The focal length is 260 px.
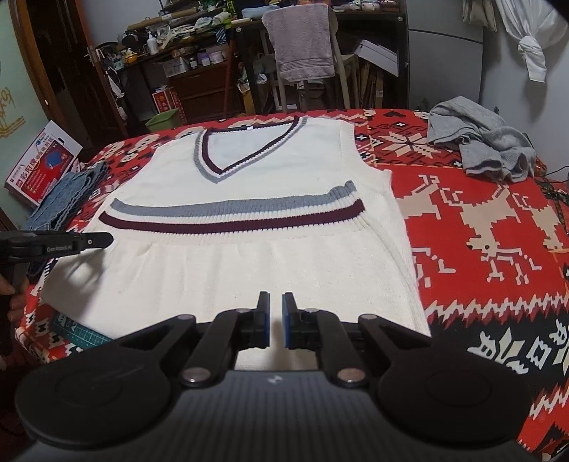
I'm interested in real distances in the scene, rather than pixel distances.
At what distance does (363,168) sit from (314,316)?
9.83 inches

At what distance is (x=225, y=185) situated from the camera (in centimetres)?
33.3

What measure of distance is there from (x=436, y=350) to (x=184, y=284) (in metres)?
0.215

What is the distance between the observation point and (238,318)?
0.095 metres

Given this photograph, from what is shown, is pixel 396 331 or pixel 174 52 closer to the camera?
pixel 396 331

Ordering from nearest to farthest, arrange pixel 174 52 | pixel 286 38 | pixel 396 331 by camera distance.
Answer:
pixel 396 331 < pixel 286 38 < pixel 174 52

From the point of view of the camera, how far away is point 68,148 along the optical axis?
4.172 feet

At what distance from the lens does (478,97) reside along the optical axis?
1.112m

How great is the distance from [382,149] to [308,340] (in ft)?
1.114

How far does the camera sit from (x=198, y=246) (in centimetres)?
26.2

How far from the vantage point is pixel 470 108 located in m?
0.299

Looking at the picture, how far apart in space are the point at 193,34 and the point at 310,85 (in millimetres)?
874

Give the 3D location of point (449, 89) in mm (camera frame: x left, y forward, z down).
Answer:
(-1041, 1138, -858)

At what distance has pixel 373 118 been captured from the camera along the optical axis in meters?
0.428

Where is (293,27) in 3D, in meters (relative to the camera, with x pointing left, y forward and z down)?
(-0.085, 0.878, -0.889)

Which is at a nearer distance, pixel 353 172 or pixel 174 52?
pixel 353 172

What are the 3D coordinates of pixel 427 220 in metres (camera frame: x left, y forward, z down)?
(-0.159, 0.241, -0.014)

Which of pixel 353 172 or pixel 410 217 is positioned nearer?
pixel 410 217

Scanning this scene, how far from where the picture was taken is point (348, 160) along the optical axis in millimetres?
323

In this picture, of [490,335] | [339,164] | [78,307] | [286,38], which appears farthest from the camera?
[286,38]

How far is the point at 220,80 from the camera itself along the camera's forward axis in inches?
60.55

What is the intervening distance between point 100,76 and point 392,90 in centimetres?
212.8

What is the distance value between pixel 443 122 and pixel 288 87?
65.09 inches
